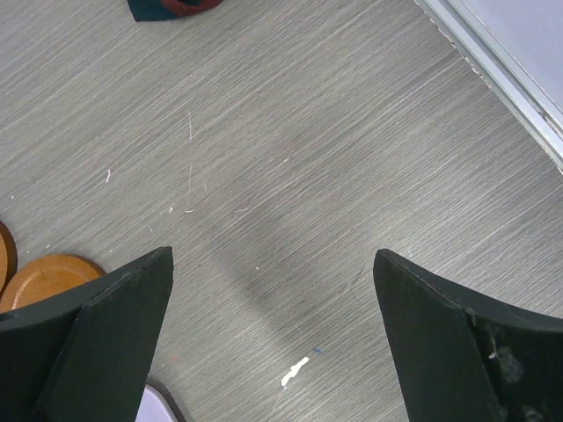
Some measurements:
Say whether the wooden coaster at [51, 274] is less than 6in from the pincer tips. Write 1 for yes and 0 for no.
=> 0
